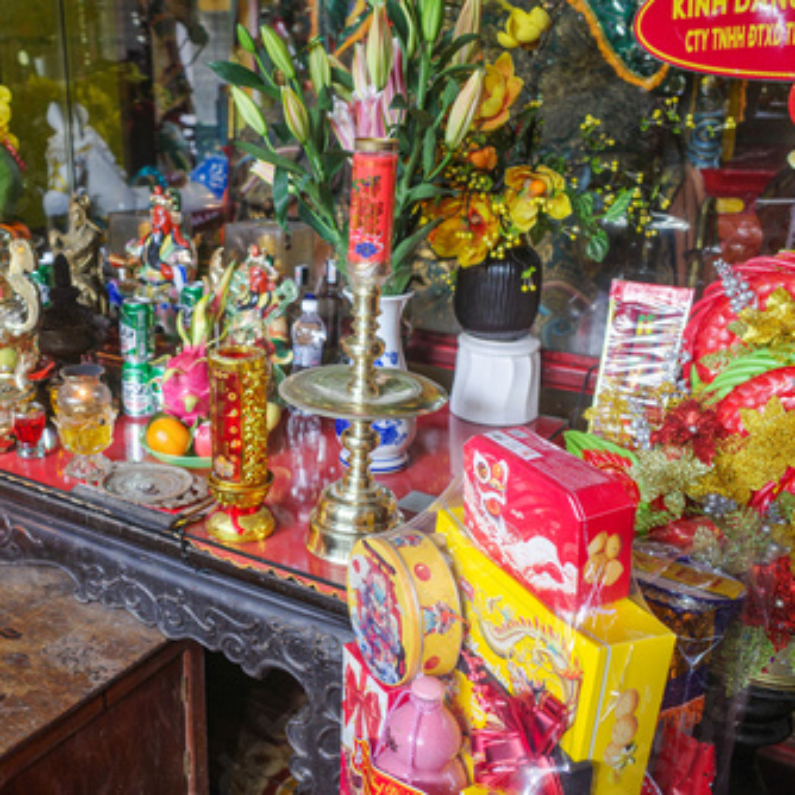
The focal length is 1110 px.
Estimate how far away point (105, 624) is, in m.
1.793
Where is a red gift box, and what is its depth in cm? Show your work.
Position in the image: (548, 520)
Opposite edges: (470, 439), (624, 596)
Size in pixels = √((624 − 470)² + (596 − 439)²) = 220 px
Actual size ≈ 20.6 cm
Depth = focal length × actual size / size in pixels = 1110 × 20.6 / 220 = 103.9 cm
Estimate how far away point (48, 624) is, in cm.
179.0
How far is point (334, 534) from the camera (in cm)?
150.2
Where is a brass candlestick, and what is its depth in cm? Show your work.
Position in the image: (360, 379)
Opposite edges: (346, 560), (379, 141)
Size in pixels = √((379 − 346)² + (560 − 141)²) = 420 px
Actual size ≈ 54.5 cm
Depth = focal length × actual size / size in pixels = 1110 × 54.5 / 420 = 144.0 cm
